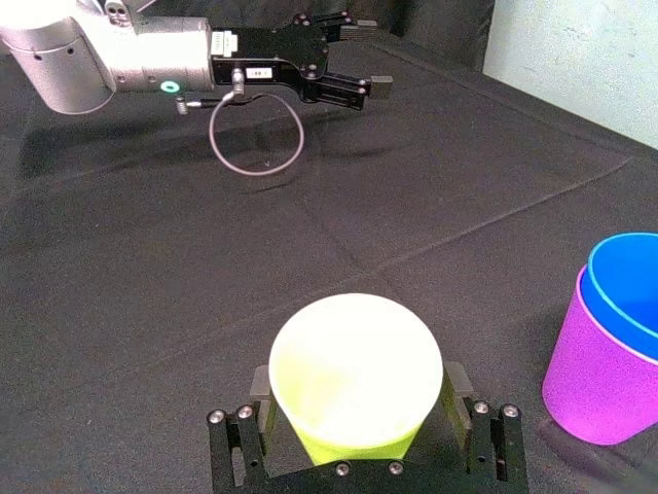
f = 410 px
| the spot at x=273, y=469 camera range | 20 cm. |
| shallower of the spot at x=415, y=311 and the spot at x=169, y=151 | The spot at x=415, y=311. |
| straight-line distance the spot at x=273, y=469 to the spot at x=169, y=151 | 36 cm. |
